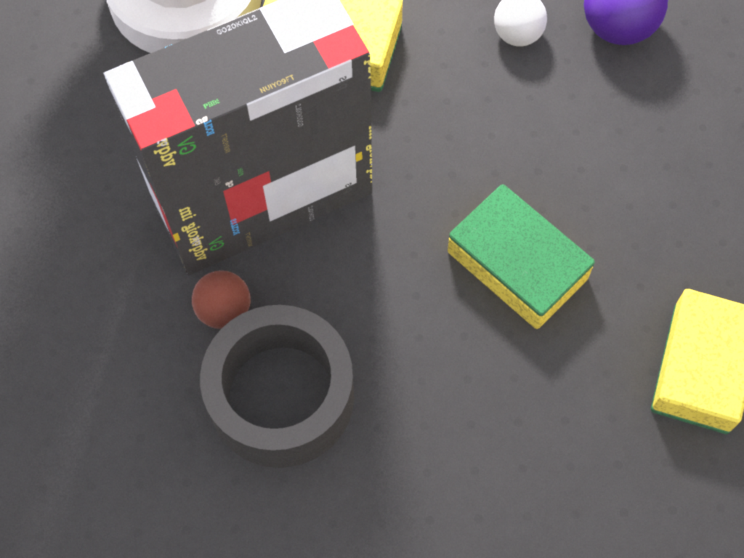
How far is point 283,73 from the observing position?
73.9 centimetres

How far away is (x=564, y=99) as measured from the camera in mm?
956

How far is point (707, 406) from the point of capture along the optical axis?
81.9 cm

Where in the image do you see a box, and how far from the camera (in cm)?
(251, 126), 75.4 cm

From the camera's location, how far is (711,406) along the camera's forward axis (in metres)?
0.819

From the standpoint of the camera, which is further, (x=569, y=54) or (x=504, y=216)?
(x=569, y=54)

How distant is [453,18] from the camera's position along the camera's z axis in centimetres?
98.8

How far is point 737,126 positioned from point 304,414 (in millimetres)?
417

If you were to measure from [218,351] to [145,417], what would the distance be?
8.2 cm

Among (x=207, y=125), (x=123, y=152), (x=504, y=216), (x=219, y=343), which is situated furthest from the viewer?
(x=123, y=152)

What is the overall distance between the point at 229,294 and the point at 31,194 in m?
0.199

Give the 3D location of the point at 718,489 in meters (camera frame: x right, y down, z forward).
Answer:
(0.244, 0.148, 0.828)

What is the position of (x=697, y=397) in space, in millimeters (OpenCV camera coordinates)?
(228, 82, 822)

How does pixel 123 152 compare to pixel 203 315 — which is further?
pixel 123 152

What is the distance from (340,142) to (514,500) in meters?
0.280

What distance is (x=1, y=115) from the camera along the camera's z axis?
954mm

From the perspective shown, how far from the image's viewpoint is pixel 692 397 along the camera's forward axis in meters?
0.821

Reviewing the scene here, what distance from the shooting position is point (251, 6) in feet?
3.169
